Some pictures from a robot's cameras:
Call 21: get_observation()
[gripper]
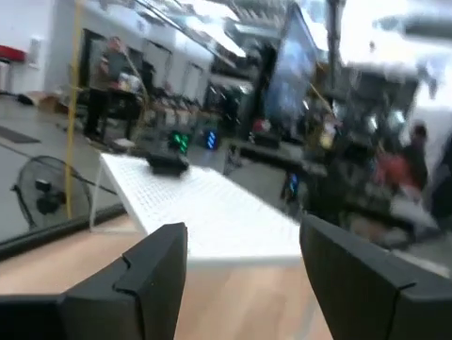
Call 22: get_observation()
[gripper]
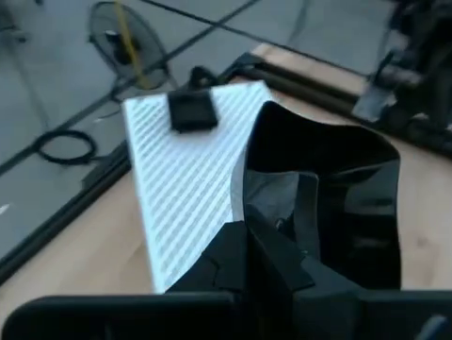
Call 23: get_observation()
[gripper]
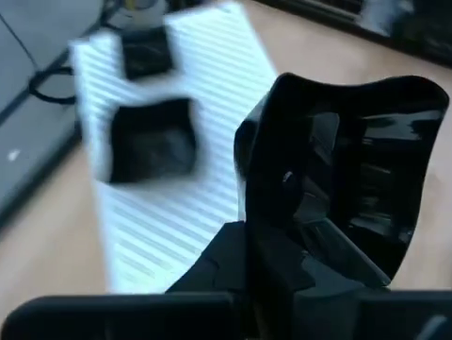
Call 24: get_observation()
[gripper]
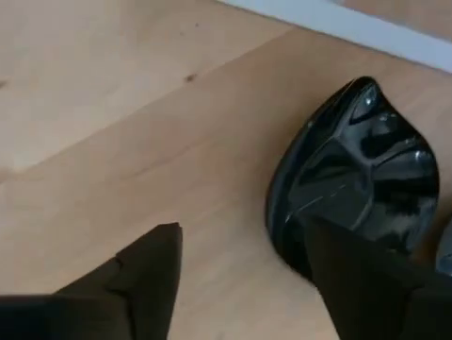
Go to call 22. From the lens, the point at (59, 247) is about 42.9 centimeters away.
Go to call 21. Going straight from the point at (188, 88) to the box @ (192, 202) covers 410.8 centimeters.
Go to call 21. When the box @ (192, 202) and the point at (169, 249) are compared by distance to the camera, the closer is the point at (169, 249).
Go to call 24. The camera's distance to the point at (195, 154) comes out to 14.8 centimeters.
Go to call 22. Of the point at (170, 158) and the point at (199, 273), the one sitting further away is the point at (170, 158).
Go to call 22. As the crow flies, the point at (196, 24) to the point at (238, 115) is 257.1 centimeters.
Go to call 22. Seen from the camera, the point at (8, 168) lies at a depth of 160.8 centimeters.
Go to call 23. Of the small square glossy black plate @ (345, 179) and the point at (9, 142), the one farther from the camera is the point at (9, 142).
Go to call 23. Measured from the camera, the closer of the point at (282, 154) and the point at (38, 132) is the point at (282, 154).
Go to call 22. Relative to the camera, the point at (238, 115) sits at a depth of 43.3 centimeters.
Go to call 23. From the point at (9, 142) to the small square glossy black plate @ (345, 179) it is 174.6 centimeters.
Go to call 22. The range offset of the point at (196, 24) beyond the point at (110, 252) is 225.6 centimeters.
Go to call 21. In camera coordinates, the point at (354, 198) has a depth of 57.3 centimeters.
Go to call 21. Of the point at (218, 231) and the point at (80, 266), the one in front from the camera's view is the point at (218, 231).
